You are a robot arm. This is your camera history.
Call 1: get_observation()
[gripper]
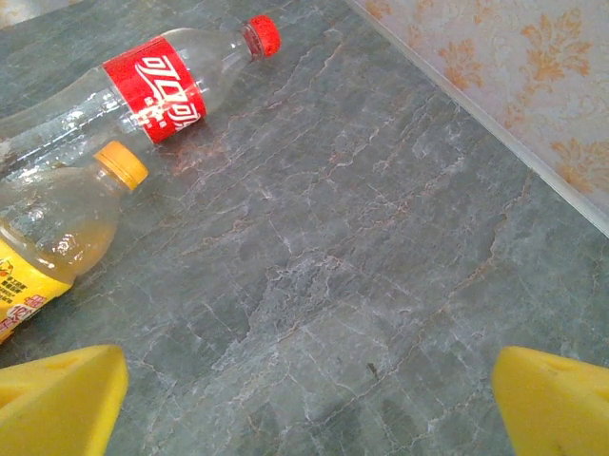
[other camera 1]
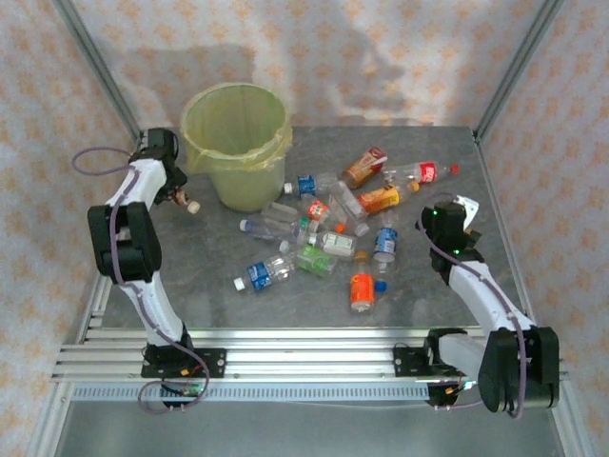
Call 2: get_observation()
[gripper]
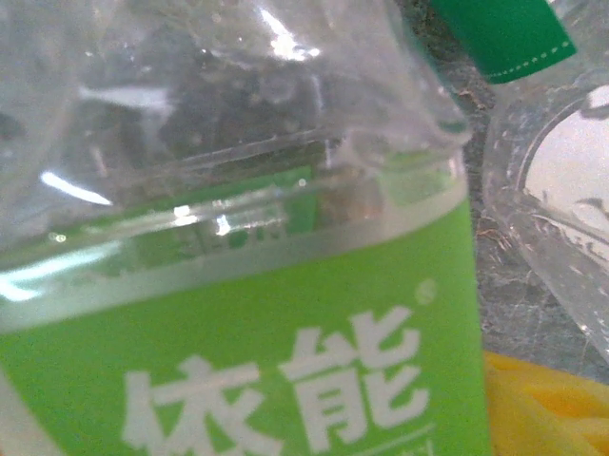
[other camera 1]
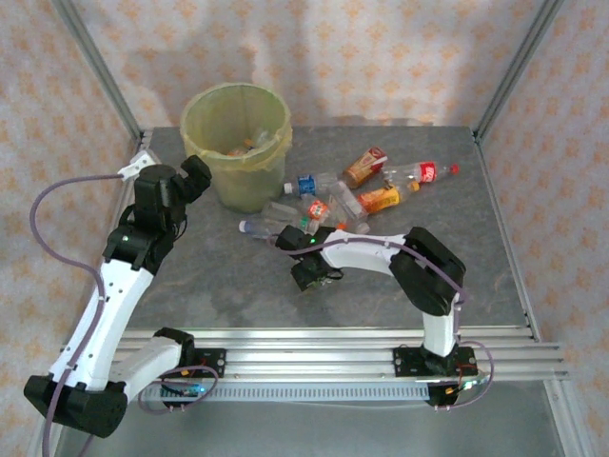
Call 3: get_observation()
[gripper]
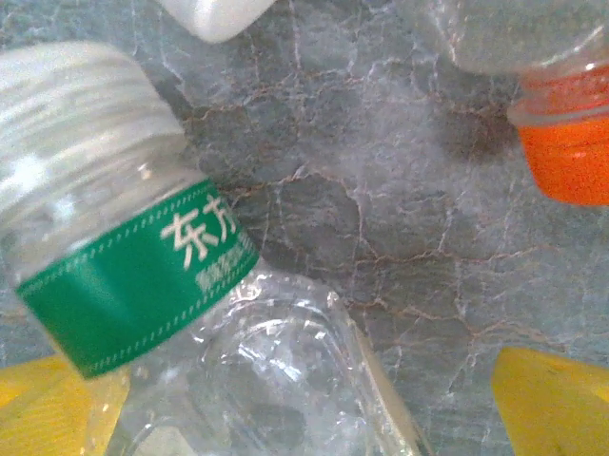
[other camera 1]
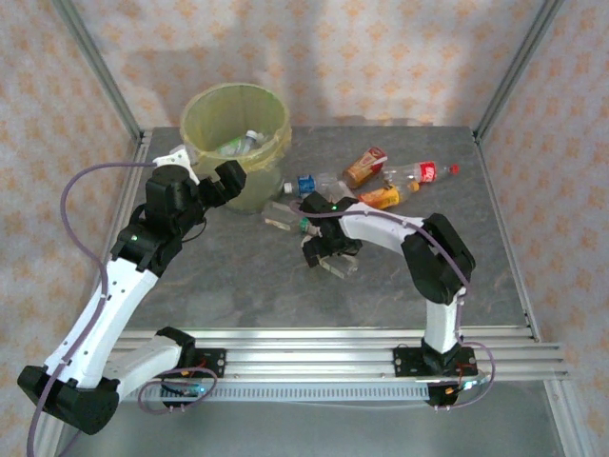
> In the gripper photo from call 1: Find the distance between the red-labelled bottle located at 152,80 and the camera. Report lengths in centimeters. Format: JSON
{"value_cm": 24.4}
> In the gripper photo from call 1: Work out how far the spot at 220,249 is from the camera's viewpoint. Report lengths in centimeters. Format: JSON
{"value_cm": 24.2}
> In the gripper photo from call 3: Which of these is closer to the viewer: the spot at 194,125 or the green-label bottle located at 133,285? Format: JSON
{"value": "green-label bottle located at 133,285"}
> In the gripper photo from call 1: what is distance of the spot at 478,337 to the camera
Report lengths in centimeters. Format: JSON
{"value_cm": 20.6}
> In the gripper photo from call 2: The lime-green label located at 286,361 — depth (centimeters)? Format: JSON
{"value_cm": 4.6}
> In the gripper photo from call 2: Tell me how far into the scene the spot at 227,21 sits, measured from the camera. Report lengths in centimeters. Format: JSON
{"value_cm": 7.4}
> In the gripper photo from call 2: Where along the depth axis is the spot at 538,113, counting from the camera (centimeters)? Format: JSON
{"value_cm": 8.7}
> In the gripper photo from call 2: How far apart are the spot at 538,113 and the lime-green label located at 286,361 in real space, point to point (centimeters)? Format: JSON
{"value_cm": 8.3}
